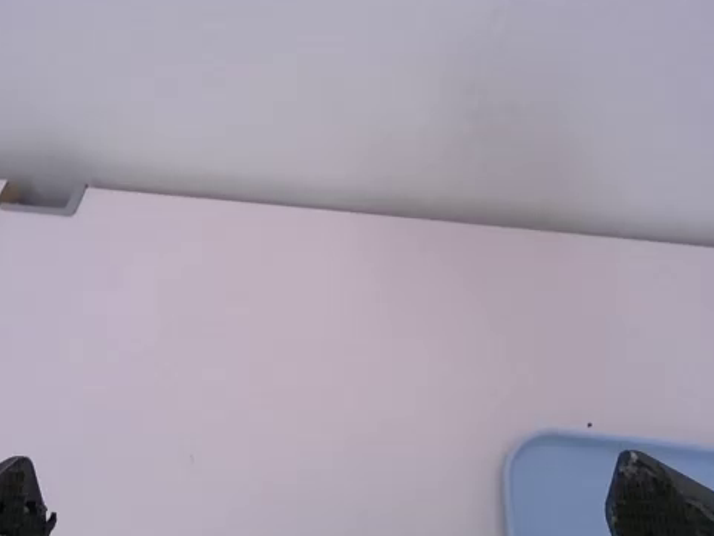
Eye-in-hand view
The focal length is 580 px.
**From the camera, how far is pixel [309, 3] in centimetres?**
35.1 cm

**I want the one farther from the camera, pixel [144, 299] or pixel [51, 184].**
pixel [51, 184]

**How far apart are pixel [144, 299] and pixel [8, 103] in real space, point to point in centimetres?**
18.4 cm

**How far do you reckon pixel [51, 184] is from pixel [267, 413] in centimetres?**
27.5 cm

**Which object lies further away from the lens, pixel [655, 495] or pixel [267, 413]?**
pixel [267, 413]

